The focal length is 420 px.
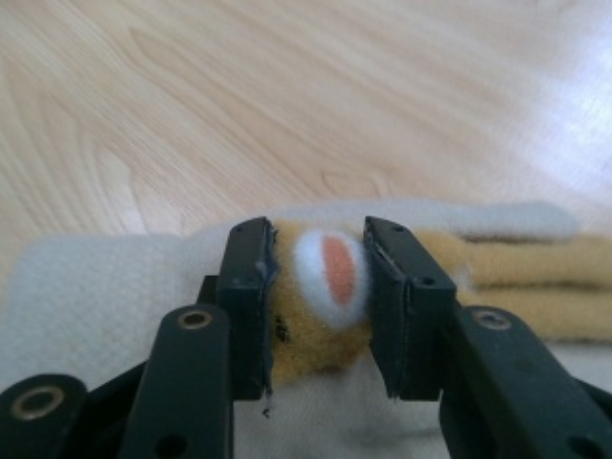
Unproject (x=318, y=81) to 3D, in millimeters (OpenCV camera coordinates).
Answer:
(5, -69, 193)

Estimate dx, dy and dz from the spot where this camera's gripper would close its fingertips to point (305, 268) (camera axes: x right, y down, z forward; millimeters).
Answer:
(-2, 2, -19)

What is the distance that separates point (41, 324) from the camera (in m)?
0.13

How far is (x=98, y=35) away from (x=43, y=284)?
5.19 inches

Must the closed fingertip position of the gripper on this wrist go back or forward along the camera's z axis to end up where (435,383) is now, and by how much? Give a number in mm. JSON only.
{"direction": "back", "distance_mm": 34}

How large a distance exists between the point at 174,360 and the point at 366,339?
0.05 meters

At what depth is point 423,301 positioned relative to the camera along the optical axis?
0.07 meters

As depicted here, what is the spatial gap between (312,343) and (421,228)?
0.209ft

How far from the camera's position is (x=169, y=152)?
0.17 meters

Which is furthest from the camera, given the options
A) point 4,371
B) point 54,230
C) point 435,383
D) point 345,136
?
point 345,136

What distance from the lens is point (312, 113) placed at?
18.3 cm

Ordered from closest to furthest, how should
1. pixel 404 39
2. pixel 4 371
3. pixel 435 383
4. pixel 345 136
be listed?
pixel 435 383
pixel 4 371
pixel 345 136
pixel 404 39

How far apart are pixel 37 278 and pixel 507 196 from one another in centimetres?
17.6

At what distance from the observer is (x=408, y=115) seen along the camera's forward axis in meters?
0.19

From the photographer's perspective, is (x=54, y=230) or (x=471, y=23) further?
(x=471, y=23)

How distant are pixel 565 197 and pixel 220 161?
0.451 feet

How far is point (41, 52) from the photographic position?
189mm

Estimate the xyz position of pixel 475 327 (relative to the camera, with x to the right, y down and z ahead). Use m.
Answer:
(0.027, 0.016, 0.069)

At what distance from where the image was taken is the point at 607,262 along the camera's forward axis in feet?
0.44

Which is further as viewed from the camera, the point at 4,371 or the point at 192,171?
the point at 192,171

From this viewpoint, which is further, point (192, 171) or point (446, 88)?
point (446, 88)

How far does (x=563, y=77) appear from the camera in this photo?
8.10 inches

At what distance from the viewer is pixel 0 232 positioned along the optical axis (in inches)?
5.68

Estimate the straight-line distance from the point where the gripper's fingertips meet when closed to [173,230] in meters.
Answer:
0.06

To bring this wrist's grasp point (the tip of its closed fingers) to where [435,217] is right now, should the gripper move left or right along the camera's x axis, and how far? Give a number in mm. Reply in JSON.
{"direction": "right", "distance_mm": 42}

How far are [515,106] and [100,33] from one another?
0.659 ft

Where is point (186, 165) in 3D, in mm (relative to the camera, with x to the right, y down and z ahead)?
(-48, -26, 164)
